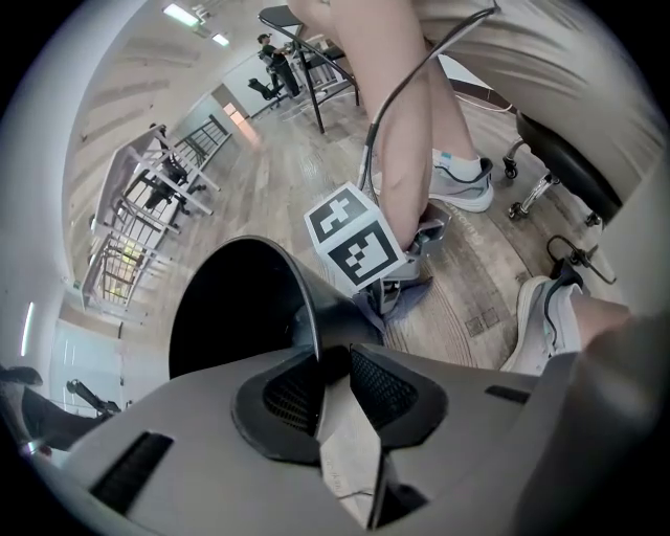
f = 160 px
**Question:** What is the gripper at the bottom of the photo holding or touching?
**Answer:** It appears to be gripping the rim of a black, open-topped container.

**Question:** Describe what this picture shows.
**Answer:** A wide, fisheye view of a room with a wood-look floor shows a gripper at a dark open container, a person's bare legs and light-coloured shoes beside a device with a black-and-white marker cube, and white-framed furniture and another person in the background.

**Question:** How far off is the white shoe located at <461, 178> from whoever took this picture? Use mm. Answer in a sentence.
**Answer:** Judging by eye, the white shoe located at <461, 178> is 250 mm from the camera.

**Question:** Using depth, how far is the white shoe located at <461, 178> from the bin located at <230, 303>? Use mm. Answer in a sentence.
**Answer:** As the crow flies, the white shoe located at <461, 178> to the bin located at <230, 303> is 468 mm.

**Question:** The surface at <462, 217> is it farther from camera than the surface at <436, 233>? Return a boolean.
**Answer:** True

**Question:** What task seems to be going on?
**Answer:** Probably putting a grey cloth-like item into a bin.

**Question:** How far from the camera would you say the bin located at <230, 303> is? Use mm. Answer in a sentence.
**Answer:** The estimated depth of the bin located at <230, 303> from the camera is 188 mm.

